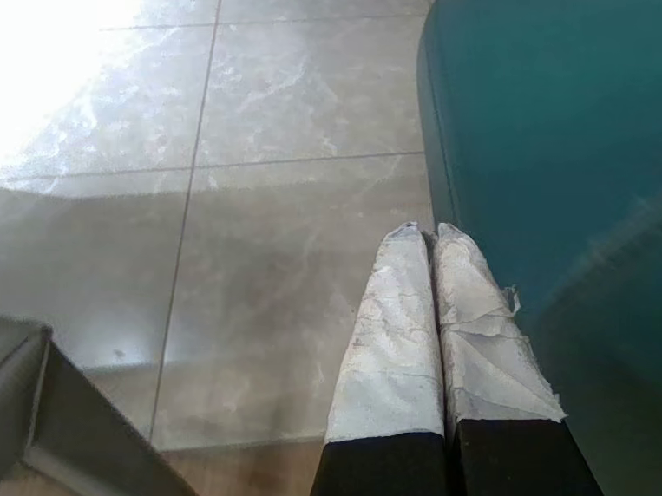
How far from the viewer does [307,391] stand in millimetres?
829

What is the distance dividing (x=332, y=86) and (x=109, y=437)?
1125 millimetres

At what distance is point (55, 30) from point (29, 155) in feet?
1.654

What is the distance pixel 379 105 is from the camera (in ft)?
4.212

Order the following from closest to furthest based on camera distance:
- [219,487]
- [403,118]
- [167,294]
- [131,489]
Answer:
[131,489] → [219,487] → [167,294] → [403,118]

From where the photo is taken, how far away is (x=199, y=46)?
1.466 metres

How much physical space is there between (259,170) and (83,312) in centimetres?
42.3

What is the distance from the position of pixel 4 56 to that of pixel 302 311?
1076mm

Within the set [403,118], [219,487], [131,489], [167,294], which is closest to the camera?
[131,489]

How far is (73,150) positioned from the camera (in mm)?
1211

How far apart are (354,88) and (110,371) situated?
2.693 ft

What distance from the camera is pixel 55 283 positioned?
3.227 ft

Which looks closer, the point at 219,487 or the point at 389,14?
the point at 219,487

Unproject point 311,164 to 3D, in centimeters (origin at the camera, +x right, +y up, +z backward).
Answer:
(-3.8, 16.7, -116.2)

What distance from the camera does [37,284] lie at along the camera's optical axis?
3.222 ft

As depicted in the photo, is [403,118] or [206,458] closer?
[206,458]

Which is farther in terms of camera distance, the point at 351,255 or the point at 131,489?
the point at 351,255

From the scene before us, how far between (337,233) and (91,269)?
42.5cm

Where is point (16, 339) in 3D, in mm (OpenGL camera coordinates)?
(-132, -39, -247)

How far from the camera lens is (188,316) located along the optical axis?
3.035 ft

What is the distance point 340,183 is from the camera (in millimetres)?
1121

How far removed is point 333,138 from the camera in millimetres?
1214

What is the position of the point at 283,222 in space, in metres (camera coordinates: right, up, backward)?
(-0.086, 0.045, -1.057)
